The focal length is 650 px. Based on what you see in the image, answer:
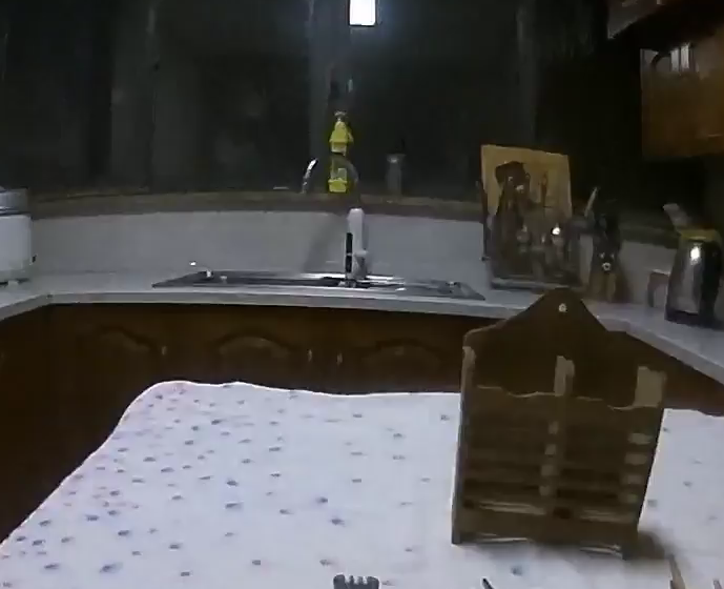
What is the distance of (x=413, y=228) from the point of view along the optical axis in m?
2.079

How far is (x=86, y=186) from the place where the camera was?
2.251m

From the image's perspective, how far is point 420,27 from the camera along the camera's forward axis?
2162mm

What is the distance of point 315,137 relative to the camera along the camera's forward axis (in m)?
2.205

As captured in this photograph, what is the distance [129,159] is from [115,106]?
0.720 feet

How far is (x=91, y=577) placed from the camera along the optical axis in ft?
1.288

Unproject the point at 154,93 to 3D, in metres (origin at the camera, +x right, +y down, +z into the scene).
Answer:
(-0.715, -0.758, 2.225)

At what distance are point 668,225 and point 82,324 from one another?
1949 mm

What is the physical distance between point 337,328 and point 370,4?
129.4 cm

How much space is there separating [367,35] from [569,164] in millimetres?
809

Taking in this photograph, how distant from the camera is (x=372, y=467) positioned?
622 millimetres

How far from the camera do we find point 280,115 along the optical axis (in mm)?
2196

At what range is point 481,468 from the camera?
1.582ft

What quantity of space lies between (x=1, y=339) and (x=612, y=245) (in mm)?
1840

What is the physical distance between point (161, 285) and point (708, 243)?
4.988 ft

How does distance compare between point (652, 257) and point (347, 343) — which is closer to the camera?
point (347, 343)

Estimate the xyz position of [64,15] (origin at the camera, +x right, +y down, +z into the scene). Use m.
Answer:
(-1.095, -1.158, 2.223)

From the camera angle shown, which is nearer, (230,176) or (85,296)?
(85,296)

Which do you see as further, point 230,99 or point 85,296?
point 230,99

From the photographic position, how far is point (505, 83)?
218.0 cm

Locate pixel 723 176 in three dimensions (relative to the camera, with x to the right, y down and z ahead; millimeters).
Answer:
(1294, -495, 2101)
